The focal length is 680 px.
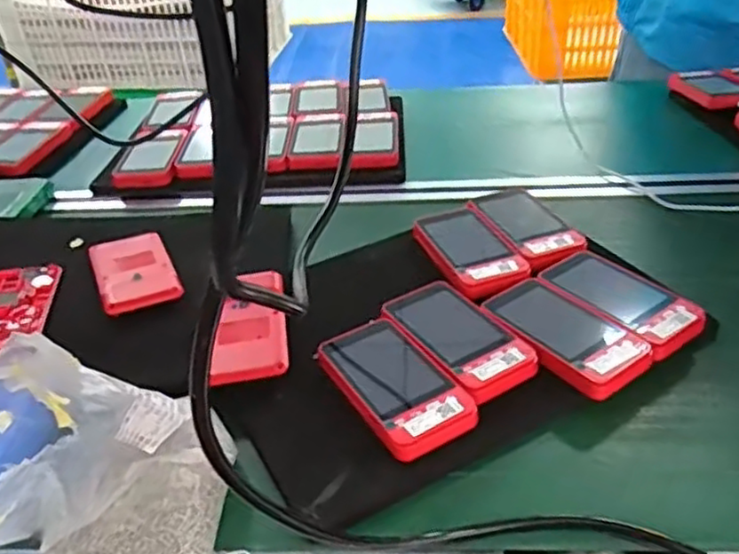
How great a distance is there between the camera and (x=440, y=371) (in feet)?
1.529

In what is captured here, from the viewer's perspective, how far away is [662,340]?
18.81 inches

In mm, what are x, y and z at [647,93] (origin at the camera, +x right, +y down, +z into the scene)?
(395, -260, 952)

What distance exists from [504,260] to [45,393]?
37.2cm

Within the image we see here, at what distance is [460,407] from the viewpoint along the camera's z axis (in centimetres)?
43.6

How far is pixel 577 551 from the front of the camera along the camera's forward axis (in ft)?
1.264

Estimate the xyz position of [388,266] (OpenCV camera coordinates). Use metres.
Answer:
(0.017, -0.009, 0.612)

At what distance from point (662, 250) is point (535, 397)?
0.247 metres

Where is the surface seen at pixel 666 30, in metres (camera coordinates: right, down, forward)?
(0.439, -0.364, 0.992)

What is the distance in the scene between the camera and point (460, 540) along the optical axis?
394 mm

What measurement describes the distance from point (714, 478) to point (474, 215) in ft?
1.002

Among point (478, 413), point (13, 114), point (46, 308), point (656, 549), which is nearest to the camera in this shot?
point (656, 549)

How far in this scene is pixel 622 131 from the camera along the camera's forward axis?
0.993 m

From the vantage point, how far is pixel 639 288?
0.534 meters

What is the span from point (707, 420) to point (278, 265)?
363 millimetres

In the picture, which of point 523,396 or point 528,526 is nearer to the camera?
point 528,526

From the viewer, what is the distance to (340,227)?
70.1cm

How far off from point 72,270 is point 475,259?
352 mm

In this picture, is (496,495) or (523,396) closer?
(496,495)

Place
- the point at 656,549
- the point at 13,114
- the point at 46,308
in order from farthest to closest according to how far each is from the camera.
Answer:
the point at 13,114 > the point at 46,308 > the point at 656,549

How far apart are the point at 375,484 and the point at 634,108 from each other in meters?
0.768

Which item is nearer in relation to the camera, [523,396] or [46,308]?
[523,396]

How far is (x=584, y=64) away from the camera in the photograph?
1.628 metres
